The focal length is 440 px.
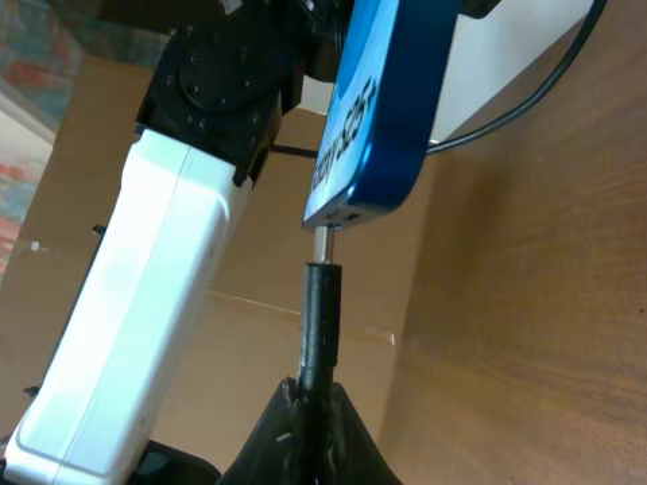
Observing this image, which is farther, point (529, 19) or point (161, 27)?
point (161, 27)

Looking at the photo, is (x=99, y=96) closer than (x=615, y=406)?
No

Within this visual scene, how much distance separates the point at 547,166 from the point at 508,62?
20.3cm

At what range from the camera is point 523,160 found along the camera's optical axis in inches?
22.14

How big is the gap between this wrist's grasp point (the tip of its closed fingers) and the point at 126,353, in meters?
0.151

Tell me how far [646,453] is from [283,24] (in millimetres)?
351

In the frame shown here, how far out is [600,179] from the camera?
0.410 m

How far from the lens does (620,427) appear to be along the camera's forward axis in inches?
12.51

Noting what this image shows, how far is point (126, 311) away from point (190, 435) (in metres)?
0.680

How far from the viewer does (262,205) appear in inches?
34.08

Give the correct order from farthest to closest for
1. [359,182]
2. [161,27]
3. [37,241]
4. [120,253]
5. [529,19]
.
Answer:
[161,27] > [37,241] > [529,19] > [120,253] > [359,182]

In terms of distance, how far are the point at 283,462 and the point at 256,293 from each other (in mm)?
790

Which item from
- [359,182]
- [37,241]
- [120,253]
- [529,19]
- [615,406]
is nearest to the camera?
[359,182]

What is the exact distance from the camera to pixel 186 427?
2.613ft

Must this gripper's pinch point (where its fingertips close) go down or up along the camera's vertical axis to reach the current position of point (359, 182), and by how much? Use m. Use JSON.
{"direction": "up", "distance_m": 0.042}

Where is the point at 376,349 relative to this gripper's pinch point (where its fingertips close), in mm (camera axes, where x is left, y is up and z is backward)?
(-104, -173, -756)

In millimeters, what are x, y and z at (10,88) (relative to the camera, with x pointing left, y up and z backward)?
(1018, 501, -1393)

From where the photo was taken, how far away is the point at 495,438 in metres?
0.466

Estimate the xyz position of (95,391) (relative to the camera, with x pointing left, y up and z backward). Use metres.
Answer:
(0.111, -0.072, -0.209)

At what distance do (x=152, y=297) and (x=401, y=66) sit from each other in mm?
190

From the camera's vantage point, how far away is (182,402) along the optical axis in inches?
31.65

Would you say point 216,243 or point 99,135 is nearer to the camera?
point 216,243

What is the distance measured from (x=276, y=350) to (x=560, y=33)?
662 mm

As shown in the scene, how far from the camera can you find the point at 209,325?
827mm

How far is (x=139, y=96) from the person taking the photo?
2.737 ft

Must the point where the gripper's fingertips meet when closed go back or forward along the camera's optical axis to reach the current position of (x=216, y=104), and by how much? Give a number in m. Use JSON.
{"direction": "forward", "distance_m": 0.108}

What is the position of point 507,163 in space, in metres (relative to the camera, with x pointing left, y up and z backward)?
(-0.252, 0.108, -0.602)
